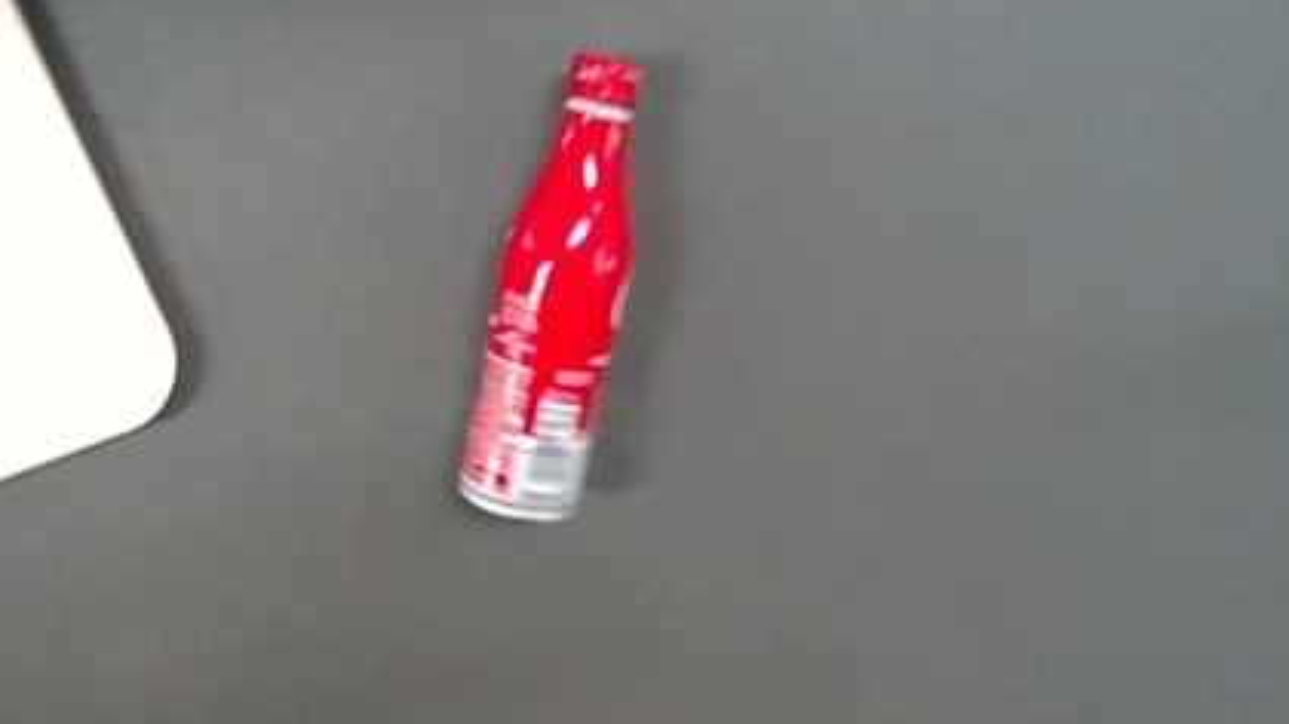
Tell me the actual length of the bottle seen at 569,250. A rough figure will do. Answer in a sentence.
My estimate is 188 mm.
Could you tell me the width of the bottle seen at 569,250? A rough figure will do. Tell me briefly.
Approximately 51 mm.
